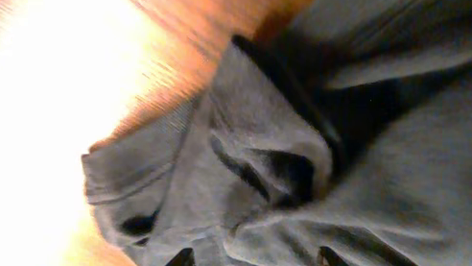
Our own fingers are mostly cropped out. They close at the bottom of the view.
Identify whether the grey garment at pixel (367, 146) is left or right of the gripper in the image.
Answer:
right
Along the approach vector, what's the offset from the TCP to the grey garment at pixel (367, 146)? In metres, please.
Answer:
approximately 0.026 metres
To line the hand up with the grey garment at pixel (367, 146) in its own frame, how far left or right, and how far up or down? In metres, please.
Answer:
right: 0.038 metres, up: 0.028 metres
